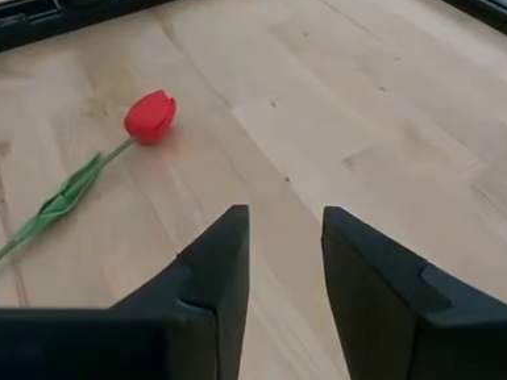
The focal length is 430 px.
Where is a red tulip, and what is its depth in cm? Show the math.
Location: (150, 116)
Opposite edges: (132, 137), (172, 97)
Span in the image = √((172 − 132)² + (137 − 97)²) = 57 px
True span ≈ 4.5 cm
Distance from the camera = focal length × true span ÷ span in the image = 430 × 4.5 ÷ 57 = 33.9 cm
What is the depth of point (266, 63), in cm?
41.9
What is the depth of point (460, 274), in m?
0.262
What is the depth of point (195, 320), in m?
0.044
